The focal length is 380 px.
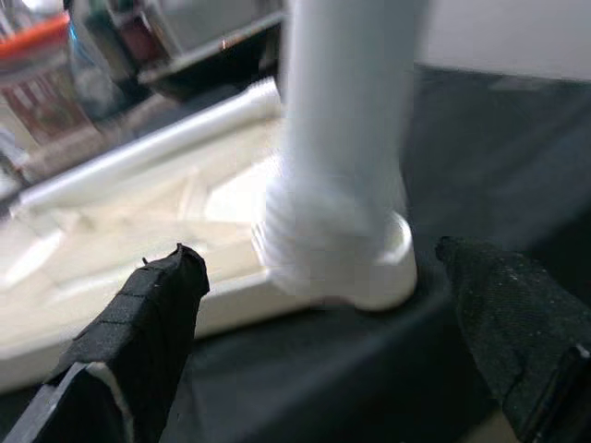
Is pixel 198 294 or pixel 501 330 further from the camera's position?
pixel 198 294

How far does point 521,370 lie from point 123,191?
1.621 feet

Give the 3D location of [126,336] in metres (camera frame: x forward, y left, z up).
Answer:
(0.065, 0.030, -0.020)

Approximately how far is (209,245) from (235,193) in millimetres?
88

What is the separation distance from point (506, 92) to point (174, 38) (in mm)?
653

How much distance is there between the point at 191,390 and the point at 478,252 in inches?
7.82

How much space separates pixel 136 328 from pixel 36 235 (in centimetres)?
52.4

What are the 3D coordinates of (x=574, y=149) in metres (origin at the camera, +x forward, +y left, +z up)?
(0.274, -0.201, 0.052)

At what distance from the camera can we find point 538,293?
0.068 metres

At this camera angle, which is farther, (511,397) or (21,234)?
(21,234)

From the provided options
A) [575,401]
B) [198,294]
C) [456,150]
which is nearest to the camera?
[575,401]

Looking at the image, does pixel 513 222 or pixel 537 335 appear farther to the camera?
pixel 513 222

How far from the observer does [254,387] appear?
8.34 inches

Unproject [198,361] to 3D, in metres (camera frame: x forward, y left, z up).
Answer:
(0.241, 0.065, -0.090)

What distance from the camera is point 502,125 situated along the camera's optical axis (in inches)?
13.11

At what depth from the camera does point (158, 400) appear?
0.074 meters

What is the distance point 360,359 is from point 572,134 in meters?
0.242

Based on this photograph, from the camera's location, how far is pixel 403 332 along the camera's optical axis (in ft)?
0.681

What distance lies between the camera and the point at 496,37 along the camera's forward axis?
0.437 metres

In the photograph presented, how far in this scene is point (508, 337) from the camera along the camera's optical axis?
7.3cm

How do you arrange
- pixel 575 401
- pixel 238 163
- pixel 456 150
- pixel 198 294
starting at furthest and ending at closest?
pixel 238 163, pixel 456 150, pixel 198 294, pixel 575 401

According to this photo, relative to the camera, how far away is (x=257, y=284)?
23.3 centimetres

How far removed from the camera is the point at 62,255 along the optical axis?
0.383 meters
